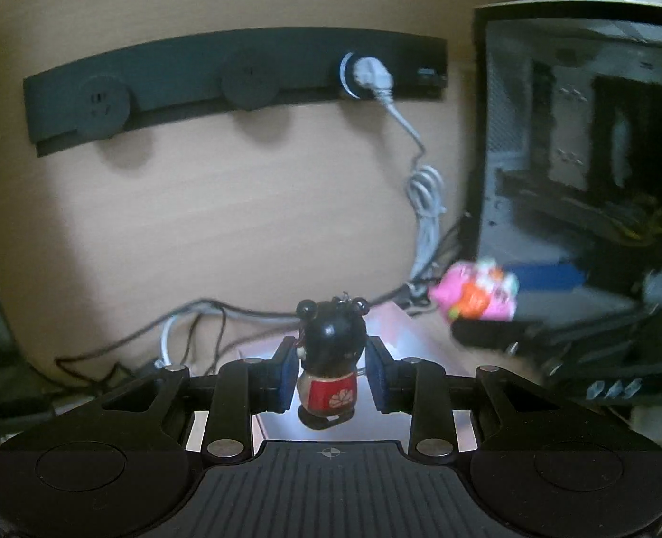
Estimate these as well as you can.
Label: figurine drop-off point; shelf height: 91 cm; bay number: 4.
Is the gap between the camera and the point at pixel (x=395, y=325) smaller than 20 cm? no
is the black bear figurine at pixel (x=330, y=363) further away than 24 cm from cam no
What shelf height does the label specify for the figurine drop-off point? The label specifies a shelf height of 91 cm.
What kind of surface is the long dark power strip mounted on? A light wood-toned panel
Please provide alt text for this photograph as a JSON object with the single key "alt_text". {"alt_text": "A gripper in front of a small figurine with round ears, with cables, a power strip and an open computer case behind it."}
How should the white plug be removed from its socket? Grip the plug body, not the cord.
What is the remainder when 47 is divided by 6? Five
